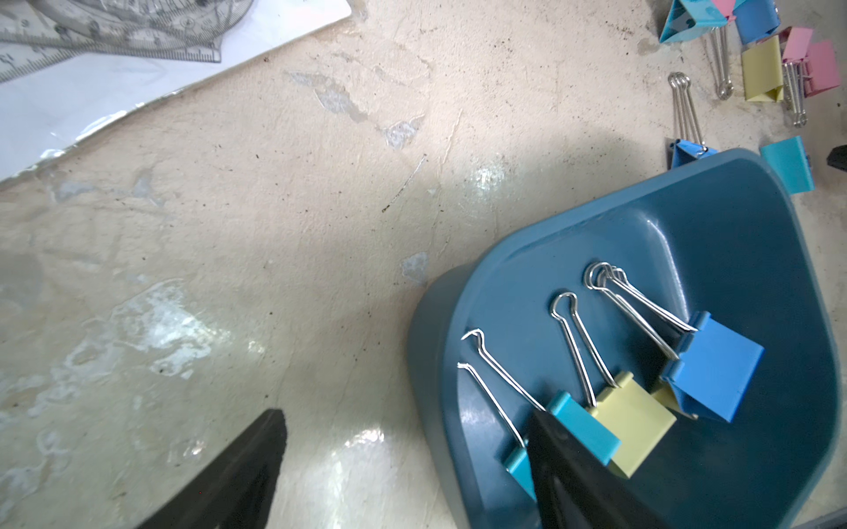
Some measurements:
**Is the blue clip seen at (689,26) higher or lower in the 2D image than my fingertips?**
higher

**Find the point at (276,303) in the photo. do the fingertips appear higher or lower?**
lower

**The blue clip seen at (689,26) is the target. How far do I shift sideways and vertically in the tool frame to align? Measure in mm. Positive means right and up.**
[216, 135]

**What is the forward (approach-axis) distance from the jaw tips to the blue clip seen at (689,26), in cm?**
22.0

